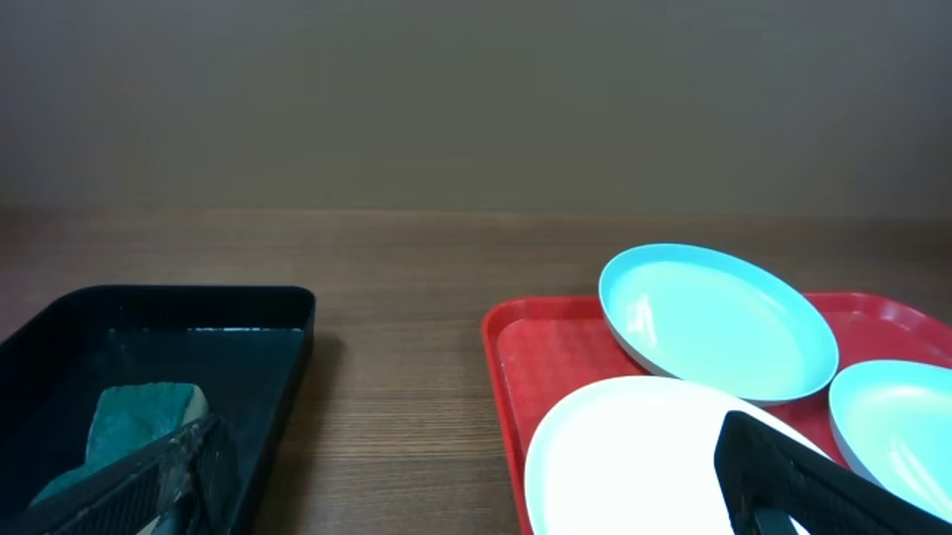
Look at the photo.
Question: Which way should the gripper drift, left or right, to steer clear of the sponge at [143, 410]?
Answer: right

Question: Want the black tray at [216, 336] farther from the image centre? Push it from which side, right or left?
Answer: right

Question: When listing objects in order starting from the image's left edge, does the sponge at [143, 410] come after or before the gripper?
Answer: before

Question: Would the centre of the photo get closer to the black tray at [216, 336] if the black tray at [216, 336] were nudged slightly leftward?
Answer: no

